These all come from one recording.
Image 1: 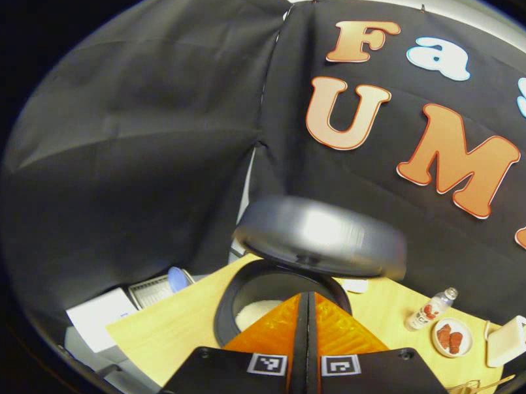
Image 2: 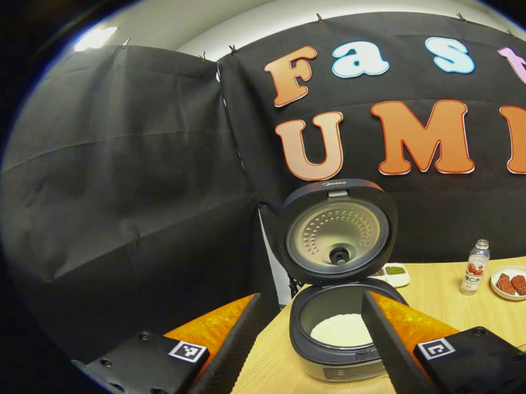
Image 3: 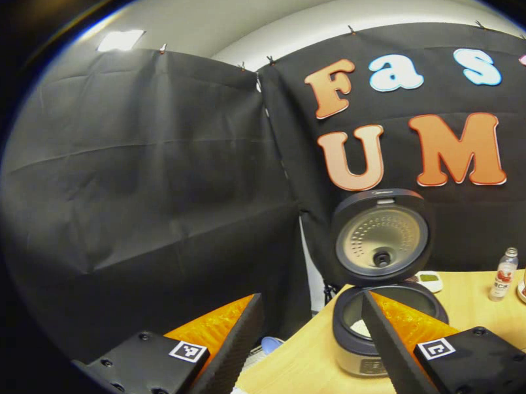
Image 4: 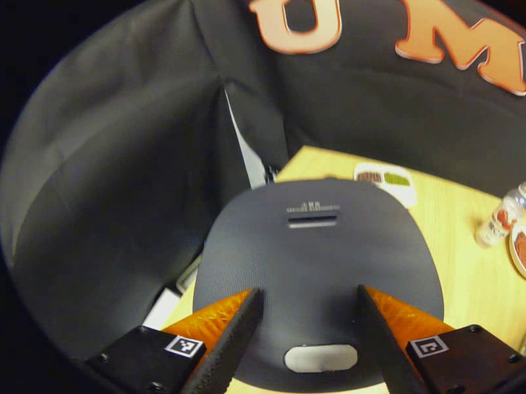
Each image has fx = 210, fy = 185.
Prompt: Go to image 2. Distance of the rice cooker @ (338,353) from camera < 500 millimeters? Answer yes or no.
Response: Yes.

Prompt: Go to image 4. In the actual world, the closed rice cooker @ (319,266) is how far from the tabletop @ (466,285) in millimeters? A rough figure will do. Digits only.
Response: 340

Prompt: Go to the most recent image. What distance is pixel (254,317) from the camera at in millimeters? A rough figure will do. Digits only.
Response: 127

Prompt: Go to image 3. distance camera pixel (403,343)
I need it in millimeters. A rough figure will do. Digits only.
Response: 58

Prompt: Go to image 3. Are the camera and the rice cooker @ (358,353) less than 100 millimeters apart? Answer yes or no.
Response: No.

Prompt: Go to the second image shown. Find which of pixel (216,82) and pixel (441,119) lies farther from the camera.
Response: pixel (216,82)

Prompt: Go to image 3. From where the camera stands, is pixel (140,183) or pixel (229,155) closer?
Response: pixel (140,183)

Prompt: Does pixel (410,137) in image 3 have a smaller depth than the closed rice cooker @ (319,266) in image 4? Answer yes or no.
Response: No.

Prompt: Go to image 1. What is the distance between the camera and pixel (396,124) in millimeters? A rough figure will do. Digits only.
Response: 548

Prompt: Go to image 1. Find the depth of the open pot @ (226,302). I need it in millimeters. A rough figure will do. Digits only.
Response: 309

